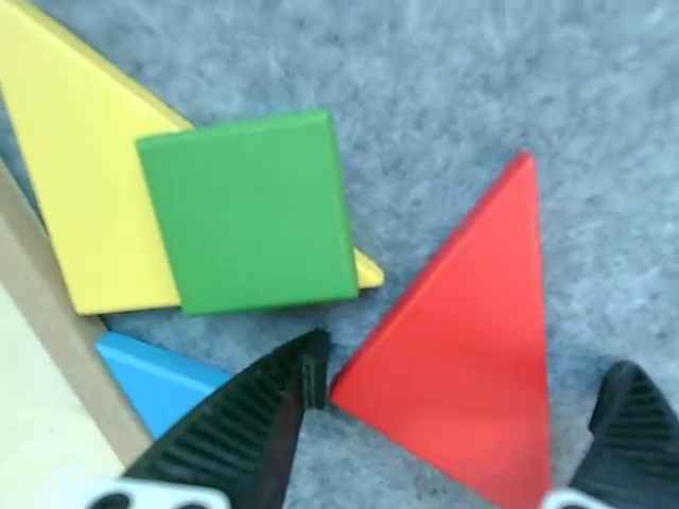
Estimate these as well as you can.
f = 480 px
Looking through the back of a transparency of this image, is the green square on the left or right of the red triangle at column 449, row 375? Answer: right
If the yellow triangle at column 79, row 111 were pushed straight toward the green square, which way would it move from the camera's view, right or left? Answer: right
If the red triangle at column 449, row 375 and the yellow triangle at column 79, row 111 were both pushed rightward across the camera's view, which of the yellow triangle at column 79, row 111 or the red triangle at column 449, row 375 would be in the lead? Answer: the red triangle
